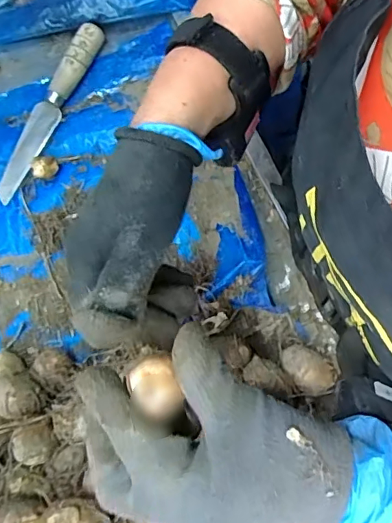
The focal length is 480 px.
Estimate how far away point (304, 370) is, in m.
0.415
